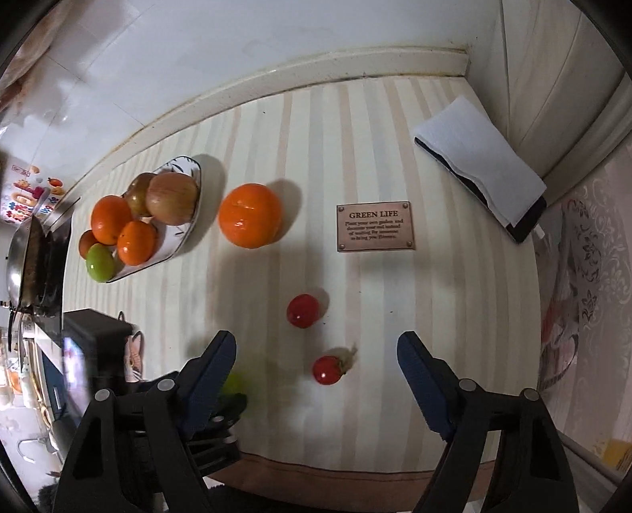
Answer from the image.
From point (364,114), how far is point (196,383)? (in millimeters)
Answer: 314
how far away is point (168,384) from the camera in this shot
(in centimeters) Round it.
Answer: 6
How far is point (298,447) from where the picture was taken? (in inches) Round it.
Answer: 8
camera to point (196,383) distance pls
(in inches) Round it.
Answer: 3
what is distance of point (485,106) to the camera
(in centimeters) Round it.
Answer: 25
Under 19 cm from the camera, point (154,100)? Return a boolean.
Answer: False
